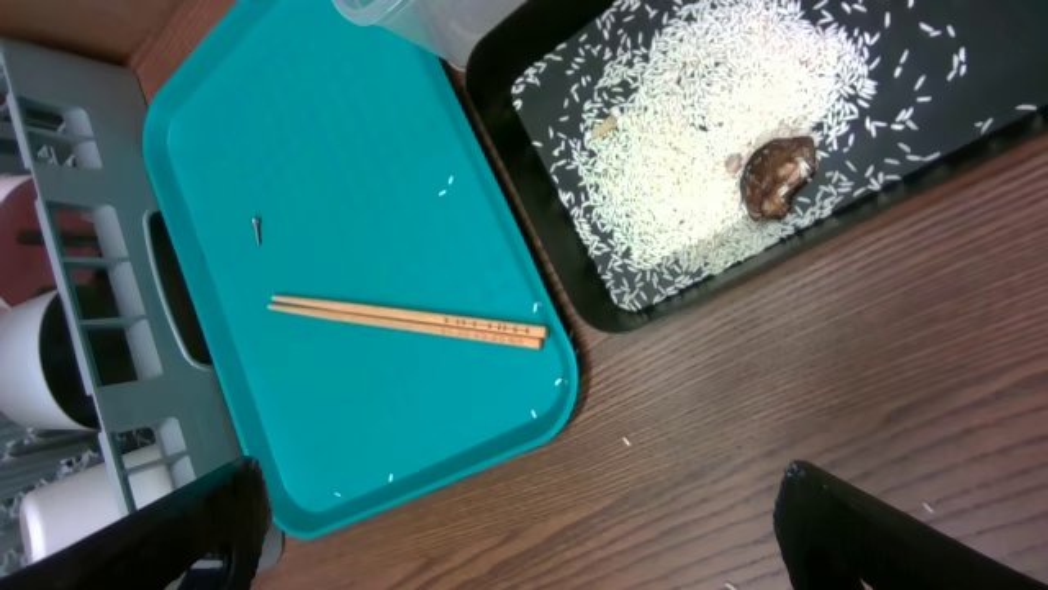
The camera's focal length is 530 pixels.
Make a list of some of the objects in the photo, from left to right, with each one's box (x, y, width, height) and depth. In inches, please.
1. gray plastic dish rack: [0, 39, 242, 476], 17.9 in
2. white cup: [20, 444, 154, 118], 14.4 in
3. teal plastic tray: [144, 0, 434, 538], 16.6 in
4. wooden chopstick: [272, 295, 277, 44], 13.6 in
5. black tray: [467, 0, 581, 331], 9.2 in

